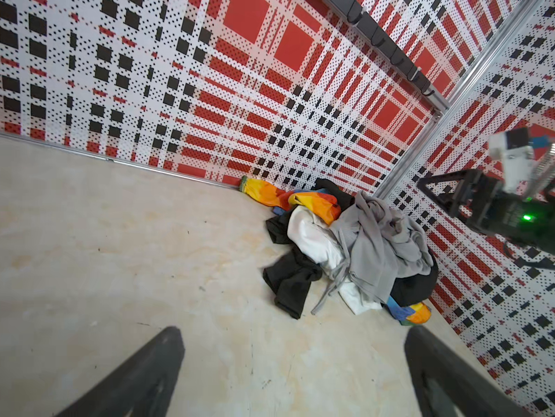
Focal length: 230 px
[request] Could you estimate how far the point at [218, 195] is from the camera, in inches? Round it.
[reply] Around 22 in.
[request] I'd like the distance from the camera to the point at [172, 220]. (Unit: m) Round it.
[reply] Around 0.44 m.
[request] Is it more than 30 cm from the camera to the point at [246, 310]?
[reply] yes
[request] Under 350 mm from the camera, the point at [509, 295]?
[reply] no
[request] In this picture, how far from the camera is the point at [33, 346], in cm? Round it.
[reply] About 24 cm from the camera.
